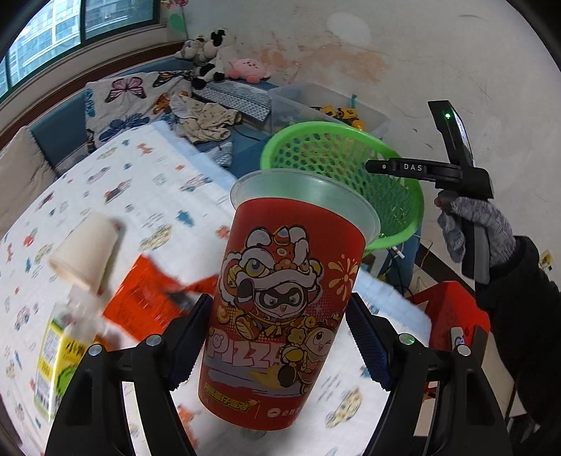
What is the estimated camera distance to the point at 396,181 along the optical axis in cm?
36.8

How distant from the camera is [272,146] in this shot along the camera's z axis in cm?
32.7

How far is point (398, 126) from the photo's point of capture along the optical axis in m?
0.756

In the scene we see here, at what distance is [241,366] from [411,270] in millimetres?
735

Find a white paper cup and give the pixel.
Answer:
(86, 250)

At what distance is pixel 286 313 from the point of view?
7.8 centimetres

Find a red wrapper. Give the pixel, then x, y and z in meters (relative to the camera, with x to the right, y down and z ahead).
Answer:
[147, 300], at (-0.127, 0.068, 0.173)

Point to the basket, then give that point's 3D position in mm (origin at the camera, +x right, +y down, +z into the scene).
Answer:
[404, 200], at (218, -50, 342)

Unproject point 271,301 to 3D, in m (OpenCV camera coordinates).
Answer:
(-0.003, 0.027, 0.079)

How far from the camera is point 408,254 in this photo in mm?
668

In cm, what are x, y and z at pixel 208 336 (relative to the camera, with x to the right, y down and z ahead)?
(-3.3, 4.9, 8.8)

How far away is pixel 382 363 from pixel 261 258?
63mm

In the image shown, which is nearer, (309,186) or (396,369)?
(396,369)

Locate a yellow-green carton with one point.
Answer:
[57, 361]

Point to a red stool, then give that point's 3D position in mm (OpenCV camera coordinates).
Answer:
(454,311), at (497, 228, 446)

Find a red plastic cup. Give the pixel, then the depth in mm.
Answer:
[282, 304], 79 mm

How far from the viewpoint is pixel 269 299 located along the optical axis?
0.080 meters

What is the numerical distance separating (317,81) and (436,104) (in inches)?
34.37

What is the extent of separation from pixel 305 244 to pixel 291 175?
30mm

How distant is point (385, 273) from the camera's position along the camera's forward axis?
0.612 metres

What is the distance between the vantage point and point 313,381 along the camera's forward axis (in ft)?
0.272

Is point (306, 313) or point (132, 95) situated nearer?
point (306, 313)

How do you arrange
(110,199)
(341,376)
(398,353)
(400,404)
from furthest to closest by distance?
(110,199)
(341,376)
(398,353)
(400,404)
